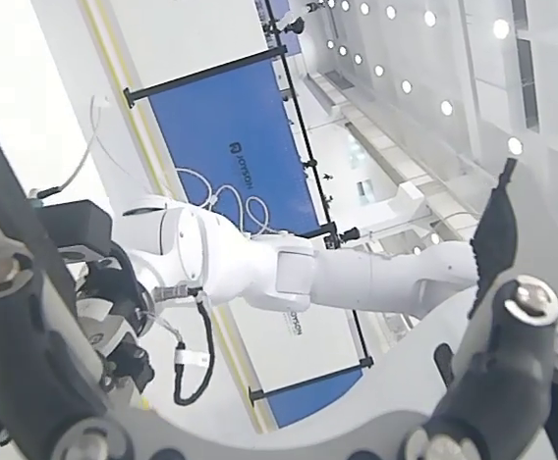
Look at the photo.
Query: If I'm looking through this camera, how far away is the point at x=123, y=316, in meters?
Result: From where the picture was taken, the point at x=123, y=316 is about 0.36 m away.
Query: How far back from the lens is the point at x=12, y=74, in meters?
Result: The distance between the lens and the point at x=12, y=74 is 0.62 m.
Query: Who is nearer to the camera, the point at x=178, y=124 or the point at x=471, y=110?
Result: Comparing how far the point at x=178, y=124 and the point at x=471, y=110 are from the camera, the nearer is the point at x=178, y=124.
